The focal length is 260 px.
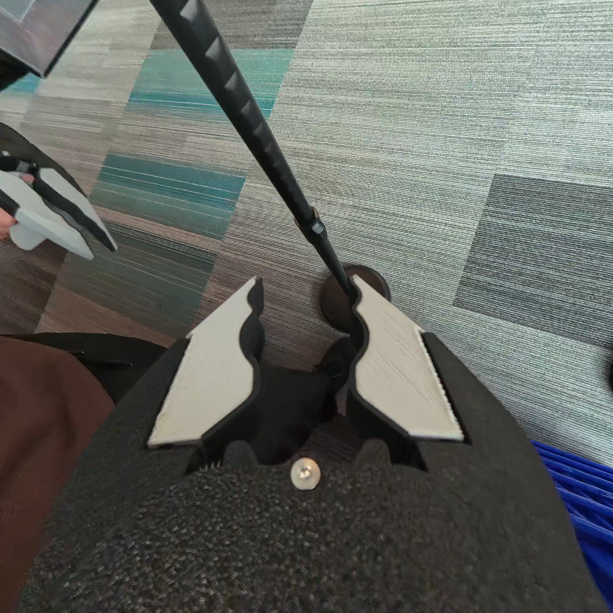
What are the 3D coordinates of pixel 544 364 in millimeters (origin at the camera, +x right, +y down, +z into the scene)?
(677, 166, 744)

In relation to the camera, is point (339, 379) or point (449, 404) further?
point (339, 379)

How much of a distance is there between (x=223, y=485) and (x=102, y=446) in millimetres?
33

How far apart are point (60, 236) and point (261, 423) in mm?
353

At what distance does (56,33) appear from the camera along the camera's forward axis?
17.0 centimetres

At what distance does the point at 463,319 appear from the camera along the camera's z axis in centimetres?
82.2

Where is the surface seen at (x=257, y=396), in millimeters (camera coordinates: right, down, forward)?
(-14, 25, 74)

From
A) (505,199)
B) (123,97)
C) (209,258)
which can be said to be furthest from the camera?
(123,97)

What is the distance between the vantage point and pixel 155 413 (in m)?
0.067

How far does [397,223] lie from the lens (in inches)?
36.53

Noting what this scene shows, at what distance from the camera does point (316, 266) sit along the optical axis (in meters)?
0.992

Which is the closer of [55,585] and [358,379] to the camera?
[55,585]

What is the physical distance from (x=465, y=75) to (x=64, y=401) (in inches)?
54.91

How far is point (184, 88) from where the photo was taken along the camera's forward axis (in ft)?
4.403

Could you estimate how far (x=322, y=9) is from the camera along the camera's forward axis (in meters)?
1.163

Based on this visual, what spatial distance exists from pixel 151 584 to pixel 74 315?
67.70 inches

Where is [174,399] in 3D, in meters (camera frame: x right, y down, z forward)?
(-0.035, 0.025, 0.071)

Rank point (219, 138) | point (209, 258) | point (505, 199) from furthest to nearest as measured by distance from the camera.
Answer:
point (219, 138)
point (209, 258)
point (505, 199)

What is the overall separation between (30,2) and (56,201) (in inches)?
7.11

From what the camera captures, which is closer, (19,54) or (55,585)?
(55,585)

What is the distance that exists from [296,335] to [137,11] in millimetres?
2164

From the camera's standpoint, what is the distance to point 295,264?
1.017 m

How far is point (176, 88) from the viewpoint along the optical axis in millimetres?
1360
